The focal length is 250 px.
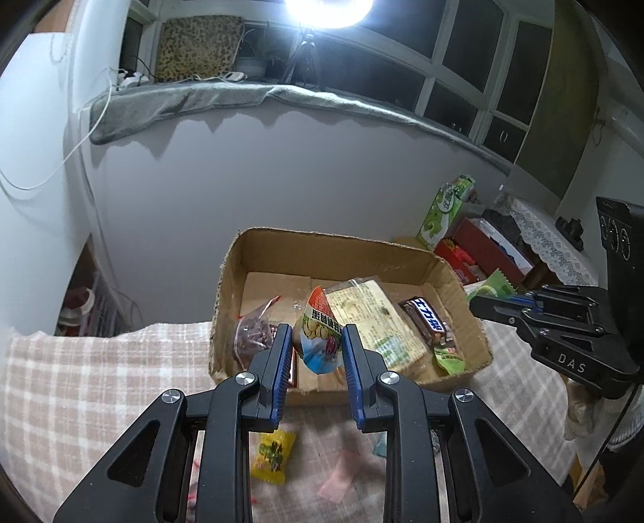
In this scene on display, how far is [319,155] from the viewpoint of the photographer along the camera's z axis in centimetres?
56.9

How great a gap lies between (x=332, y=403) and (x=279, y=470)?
0.074m

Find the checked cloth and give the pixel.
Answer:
(100,369)

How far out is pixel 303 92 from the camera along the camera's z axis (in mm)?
448

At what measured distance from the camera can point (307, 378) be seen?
0.209 m

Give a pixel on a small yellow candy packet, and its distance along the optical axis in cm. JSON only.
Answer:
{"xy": [273, 452], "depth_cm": 15.1}

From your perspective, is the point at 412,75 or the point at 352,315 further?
the point at 412,75

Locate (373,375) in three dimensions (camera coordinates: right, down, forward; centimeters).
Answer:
(2.1, 4.0, 8.4)

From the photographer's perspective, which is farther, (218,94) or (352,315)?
(218,94)

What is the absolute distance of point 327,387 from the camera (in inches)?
7.96

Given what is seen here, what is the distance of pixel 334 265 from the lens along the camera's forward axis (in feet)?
0.981

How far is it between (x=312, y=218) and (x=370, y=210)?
194 millimetres

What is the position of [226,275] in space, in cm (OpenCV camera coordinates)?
(-8.1, 0.7, 21.0)

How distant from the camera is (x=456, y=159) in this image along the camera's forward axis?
0.721m

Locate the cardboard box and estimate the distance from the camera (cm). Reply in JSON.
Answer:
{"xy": [257, 245], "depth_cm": 26.9}

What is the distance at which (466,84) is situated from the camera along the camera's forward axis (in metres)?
1.191

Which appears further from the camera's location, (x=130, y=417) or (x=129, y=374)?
(x=129, y=374)

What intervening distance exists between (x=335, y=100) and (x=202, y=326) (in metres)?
0.531

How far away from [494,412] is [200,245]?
0.712 meters

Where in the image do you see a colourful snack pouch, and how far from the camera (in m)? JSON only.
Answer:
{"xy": [319, 334], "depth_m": 0.106}

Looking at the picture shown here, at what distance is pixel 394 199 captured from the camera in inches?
29.82
